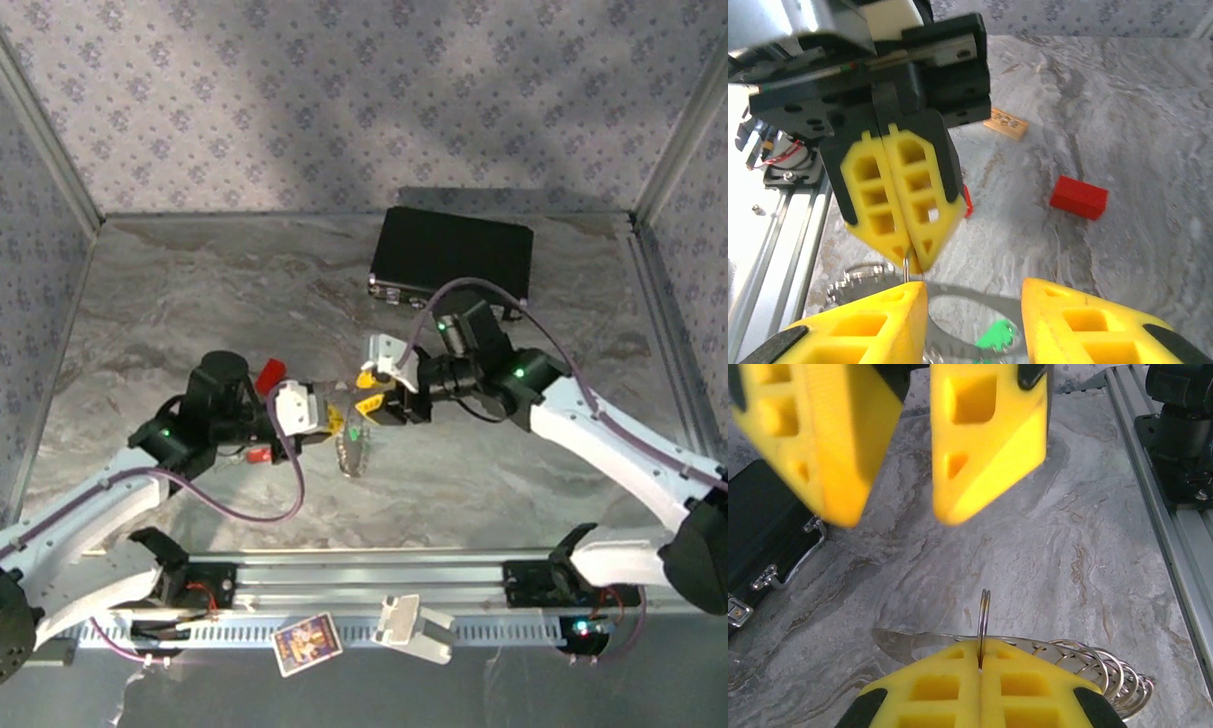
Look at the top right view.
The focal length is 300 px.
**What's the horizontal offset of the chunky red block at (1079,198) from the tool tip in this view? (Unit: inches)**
Right 4.9 in.

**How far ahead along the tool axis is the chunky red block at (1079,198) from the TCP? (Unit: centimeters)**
About 23.5 cm.

